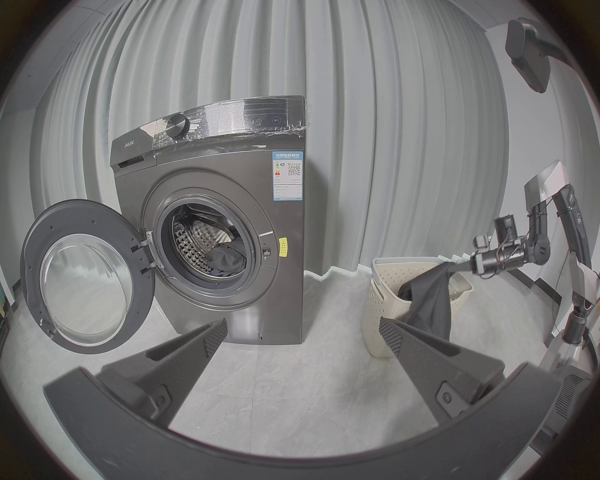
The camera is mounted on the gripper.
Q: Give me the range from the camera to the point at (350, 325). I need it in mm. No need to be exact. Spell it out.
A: seven hundred thirteen millimetres
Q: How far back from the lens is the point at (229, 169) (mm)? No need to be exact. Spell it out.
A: three hundred thirty-three millimetres
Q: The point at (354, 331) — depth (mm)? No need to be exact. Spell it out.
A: six hundred seventy-nine millimetres
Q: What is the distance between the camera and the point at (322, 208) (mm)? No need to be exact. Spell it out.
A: nine hundred twenty-nine millimetres
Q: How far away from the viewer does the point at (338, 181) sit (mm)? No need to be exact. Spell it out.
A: nine hundred forty millimetres
